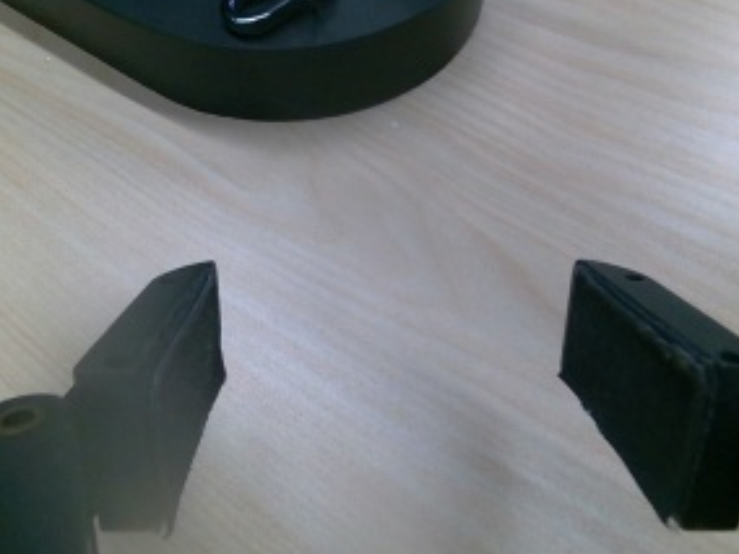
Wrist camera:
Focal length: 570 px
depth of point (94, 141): 7 inches
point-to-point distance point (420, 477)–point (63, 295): 4 inches
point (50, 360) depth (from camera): 6 inches
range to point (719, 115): 8 inches
